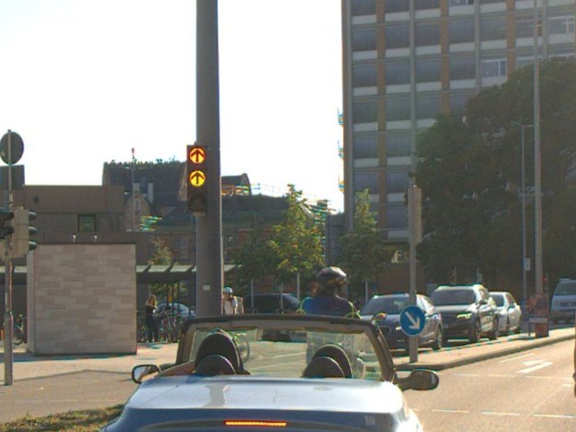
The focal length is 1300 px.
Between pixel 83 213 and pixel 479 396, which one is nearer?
pixel 479 396

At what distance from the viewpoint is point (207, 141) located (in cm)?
1641

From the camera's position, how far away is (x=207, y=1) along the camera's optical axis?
653 inches

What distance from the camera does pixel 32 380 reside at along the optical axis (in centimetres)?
2515

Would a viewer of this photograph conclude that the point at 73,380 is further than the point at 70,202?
No

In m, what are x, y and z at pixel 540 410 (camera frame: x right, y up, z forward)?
(3.39, -2.48, 17.45)

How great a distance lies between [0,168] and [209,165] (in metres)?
9.48

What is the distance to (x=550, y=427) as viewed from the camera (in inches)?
604

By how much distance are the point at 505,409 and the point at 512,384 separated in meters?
4.54

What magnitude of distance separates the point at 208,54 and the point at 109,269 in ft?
61.2

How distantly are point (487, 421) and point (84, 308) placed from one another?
65.5 feet

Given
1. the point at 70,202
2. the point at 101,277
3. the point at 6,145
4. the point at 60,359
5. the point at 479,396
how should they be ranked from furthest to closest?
the point at 70,202 → the point at 101,277 → the point at 60,359 → the point at 6,145 → the point at 479,396

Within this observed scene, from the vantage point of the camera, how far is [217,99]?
16553 mm

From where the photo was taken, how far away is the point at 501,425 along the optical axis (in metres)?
15.5

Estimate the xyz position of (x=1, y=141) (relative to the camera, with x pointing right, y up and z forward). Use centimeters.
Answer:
(-543, 134, 2460)

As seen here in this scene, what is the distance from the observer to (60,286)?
1346 inches

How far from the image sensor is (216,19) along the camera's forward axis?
54.6 ft

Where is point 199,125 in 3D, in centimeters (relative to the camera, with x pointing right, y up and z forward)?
(-113, 109, 1652)

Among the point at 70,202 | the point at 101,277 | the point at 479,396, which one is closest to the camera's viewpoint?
the point at 479,396

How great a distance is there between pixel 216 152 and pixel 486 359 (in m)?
14.0

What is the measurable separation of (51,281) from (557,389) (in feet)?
55.6

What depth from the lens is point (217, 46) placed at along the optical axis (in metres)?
16.6
